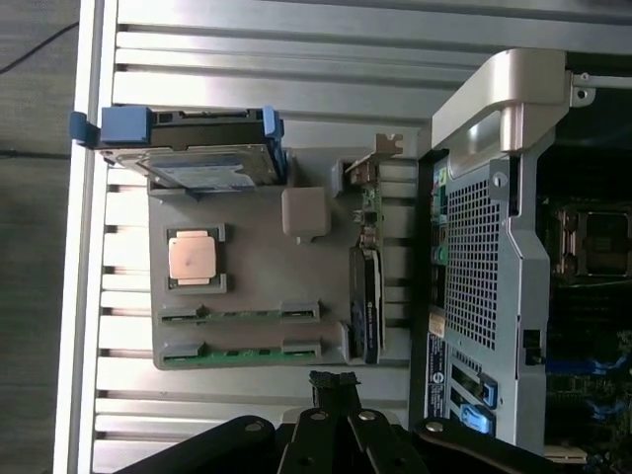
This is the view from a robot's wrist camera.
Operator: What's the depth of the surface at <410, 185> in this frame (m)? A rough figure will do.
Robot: 0.39 metres.
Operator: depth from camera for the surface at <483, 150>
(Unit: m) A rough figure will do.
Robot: 0.27 metres.
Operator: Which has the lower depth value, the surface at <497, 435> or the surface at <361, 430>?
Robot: The surface at <361, 430>.
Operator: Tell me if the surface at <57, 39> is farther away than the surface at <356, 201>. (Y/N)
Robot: Y.
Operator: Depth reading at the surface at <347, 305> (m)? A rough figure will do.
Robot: 0.37 metres.
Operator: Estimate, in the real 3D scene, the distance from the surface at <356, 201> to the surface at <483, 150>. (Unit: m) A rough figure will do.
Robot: 0.13 metres.
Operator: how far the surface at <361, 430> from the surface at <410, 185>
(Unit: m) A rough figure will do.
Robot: 0.32 metres.
